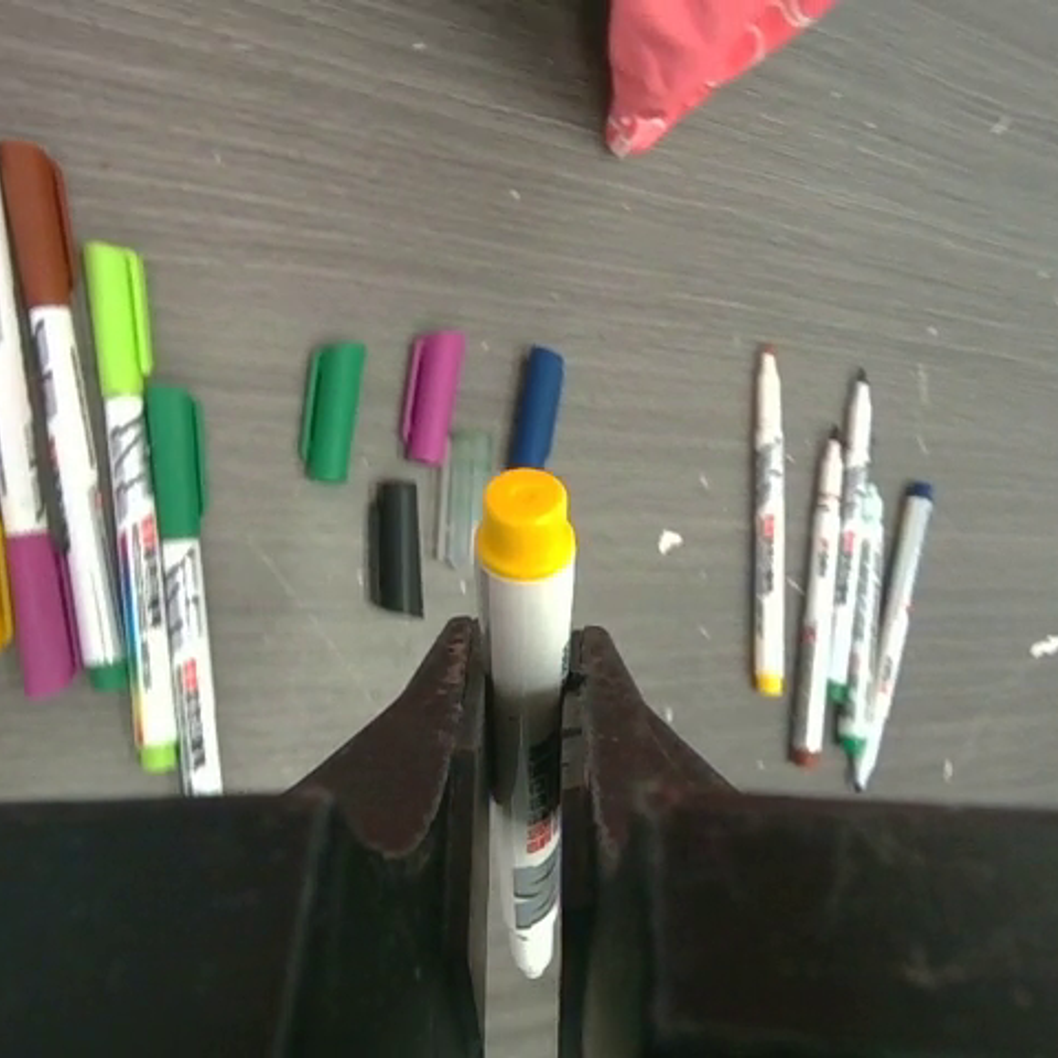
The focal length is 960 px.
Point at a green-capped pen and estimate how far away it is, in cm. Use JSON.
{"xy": [117, 274], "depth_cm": 24.5}
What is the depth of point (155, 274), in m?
0.261
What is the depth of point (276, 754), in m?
0.276
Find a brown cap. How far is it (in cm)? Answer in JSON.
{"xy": [25, 166], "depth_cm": 23.6}
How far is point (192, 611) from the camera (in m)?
0.256
